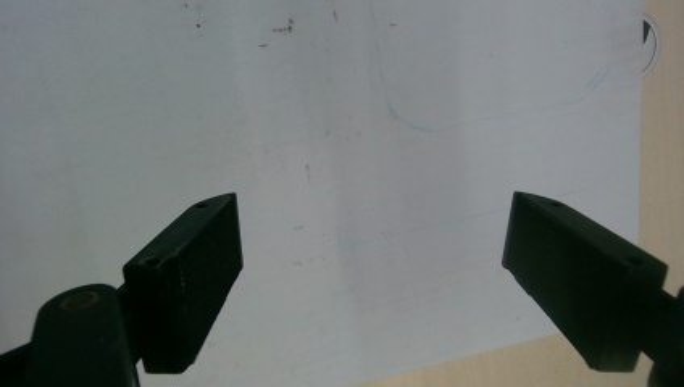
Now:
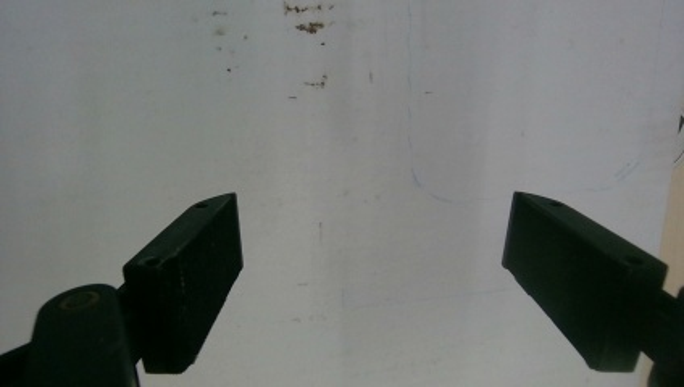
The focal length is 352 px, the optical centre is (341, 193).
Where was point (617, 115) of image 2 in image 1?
[580, 25]
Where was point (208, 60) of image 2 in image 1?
[177, 18]
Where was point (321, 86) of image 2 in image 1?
[289, 31]
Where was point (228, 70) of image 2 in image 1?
[197, 25]
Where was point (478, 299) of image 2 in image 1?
[470, 223]
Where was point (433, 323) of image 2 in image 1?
[429, 252]
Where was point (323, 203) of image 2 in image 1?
[307, 146]
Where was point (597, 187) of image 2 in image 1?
[571, 100]
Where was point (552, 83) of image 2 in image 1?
[512, 1]
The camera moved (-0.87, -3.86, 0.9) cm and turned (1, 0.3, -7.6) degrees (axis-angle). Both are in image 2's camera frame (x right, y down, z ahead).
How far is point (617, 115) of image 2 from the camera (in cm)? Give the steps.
In image 1: (580, 25)
Lens distortion: small
Without the rotation = (580, 25) rotated by (-1, -0.3, 7.6) degrees = (595, 66)
Shift in y = 66 - 115 = -49 px
Pixels from centre = 66 - 193 = -127 px
Depth = (focal length * move down - pixels from centre * move ahead) / shift = (352 * (-3.86) - (-127) * 0.9) / (-49) = (-1358.72 - (-114.3)) / (-49) = -1244.42 / (-49) = 25.4 cm
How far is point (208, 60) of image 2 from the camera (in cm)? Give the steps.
In image 1: (177, 18)
Lens distortion: small
Without the rotation = (177, 18) rotated by (-1, -0.3, 7.6) degrees = (200, 5)
Shift in y = 5 - 60 = -55 px
Pixels from centre = 5 - 193 = -188 px
Depth = (focal length * move down - pixels from centre * move ahead) / shift = (352 * (-3.86) - (-188) * 0.9) / (-55) = (-1358.72 - (-169.2)) / (-55) = -1189.52 / (-55) = 21.6 cm
